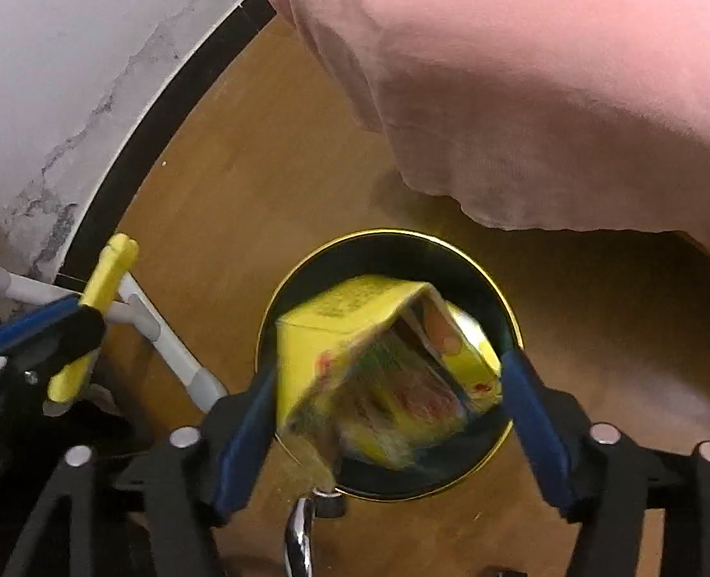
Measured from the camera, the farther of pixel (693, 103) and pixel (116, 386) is pixel (116, 386).
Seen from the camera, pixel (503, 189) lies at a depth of 292 millimetres.
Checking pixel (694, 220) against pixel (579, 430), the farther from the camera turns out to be pixel (694, 220).
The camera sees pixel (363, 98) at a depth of 383 millimetres.
